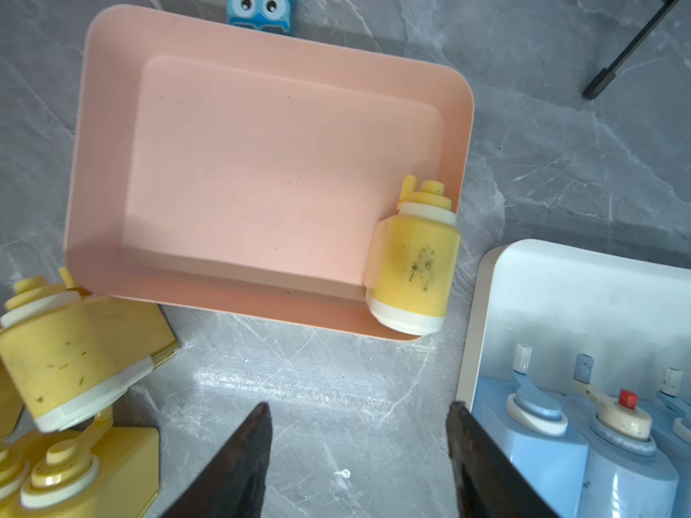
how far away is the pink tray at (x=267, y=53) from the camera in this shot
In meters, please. 0.218 meters
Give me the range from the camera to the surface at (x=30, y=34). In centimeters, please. 24.7 centimeters
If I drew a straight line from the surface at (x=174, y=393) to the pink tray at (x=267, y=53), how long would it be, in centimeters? 27.2 centimeters
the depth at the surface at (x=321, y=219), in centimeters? 24.6 centimeters
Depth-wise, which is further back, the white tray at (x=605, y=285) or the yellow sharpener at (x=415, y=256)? the white tray
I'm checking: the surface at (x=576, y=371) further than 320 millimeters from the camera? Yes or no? no
